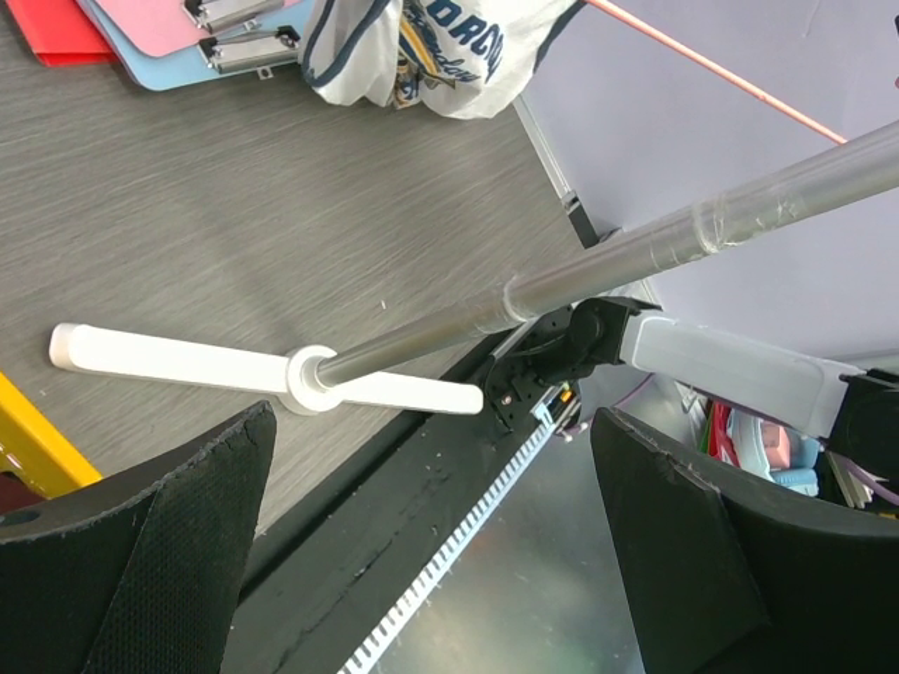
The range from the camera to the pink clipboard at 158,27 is 421 millimetres.
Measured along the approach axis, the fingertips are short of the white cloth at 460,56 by 373 millimetres.
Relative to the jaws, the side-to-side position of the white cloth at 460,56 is 14 millimetres to the right.
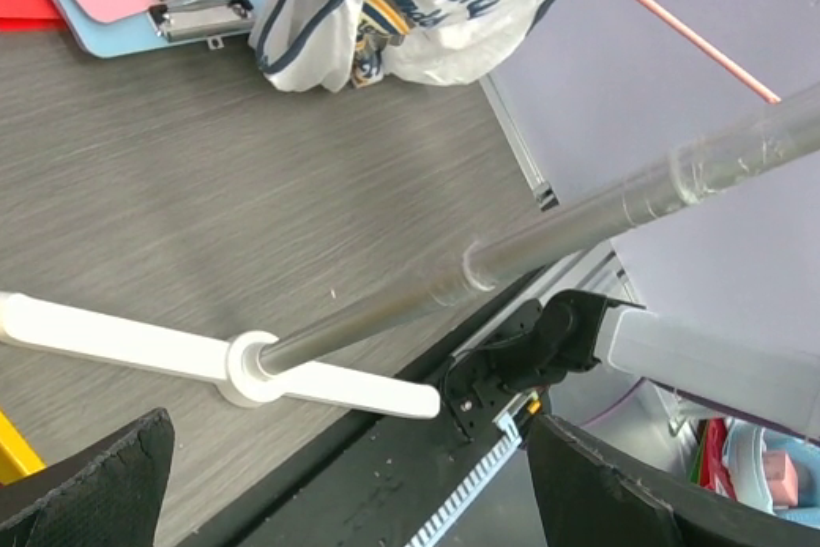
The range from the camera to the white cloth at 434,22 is 493 millimetres.
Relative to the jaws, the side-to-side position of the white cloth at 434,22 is 58 millimetres to the right.
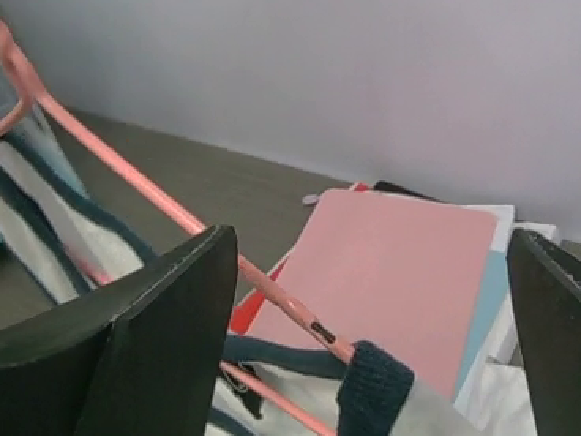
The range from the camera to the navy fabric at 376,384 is 144 millimetres.
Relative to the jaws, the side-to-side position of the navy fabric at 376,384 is 2 millimetres to the right.
